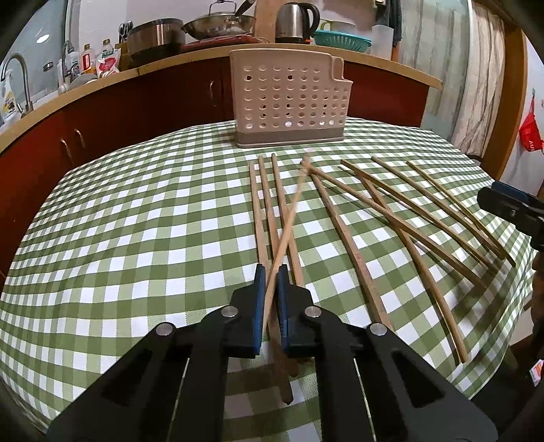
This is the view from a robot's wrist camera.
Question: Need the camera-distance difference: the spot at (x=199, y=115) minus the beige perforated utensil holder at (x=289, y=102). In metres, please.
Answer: ~0.415 metres

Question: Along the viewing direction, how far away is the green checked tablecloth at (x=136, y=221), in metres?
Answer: ~0.179 metres

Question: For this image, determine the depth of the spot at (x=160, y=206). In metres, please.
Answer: ~0.195 metres

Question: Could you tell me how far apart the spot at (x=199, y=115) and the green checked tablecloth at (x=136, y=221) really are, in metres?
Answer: ~0.641 metres

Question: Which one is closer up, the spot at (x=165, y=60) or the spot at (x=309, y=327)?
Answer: the spot at (x=309, y=327)

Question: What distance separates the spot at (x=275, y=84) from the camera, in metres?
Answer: ~0.235 metres

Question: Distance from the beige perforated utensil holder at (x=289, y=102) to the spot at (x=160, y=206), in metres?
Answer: ~0.213 metres

